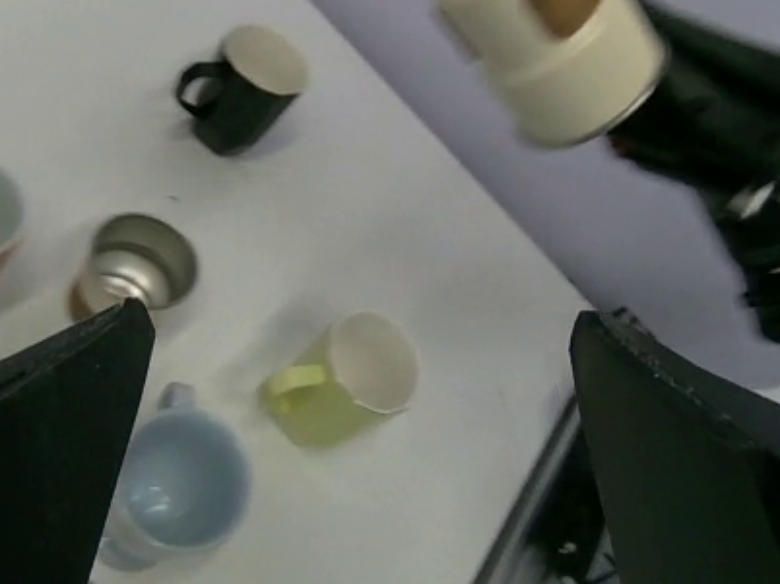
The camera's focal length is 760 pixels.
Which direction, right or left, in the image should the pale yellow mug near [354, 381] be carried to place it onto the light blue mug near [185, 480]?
left
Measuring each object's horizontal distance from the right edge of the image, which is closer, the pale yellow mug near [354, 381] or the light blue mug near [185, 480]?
the pale yellow mug
